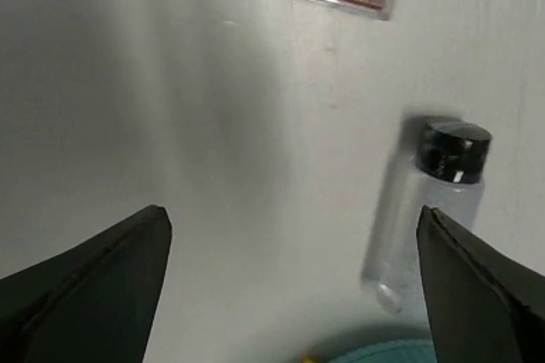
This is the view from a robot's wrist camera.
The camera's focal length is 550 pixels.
Would the gripper's fingertips pass the black cap near (453, 147) on a forward move of 0.03 m?
No.

For the black cap near (453, 147) to come in line with the fixed gripper, does it have to move right?
No.

